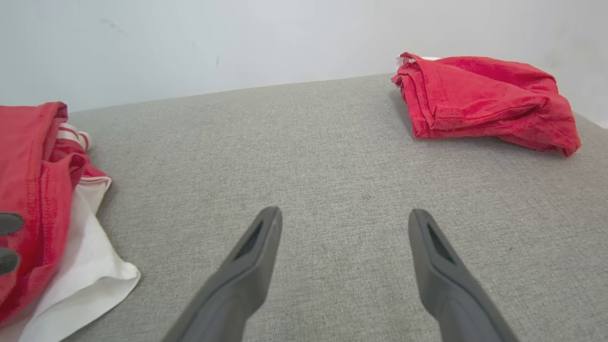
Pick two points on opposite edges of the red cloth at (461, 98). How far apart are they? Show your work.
Physical size ≈ 14.0 cm
Endpoints: (402, 91), (571, 112)
Apparent size = √((571 − 402)² + (112 − 91)²) = 170 px
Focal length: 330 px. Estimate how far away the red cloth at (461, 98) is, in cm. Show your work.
Distance = focal length × physical size ÷ apparent size = 330 × 14.0 ÷ 170 = 27.2 cm
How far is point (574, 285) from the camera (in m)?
0.19
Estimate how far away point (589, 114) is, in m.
0.89
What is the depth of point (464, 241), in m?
0.21
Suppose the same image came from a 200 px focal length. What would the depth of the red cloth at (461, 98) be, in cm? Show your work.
Distance = focal length × physical size ÷ apparent size = 200 × 14.0 ÷ 170 = 16.5 cm
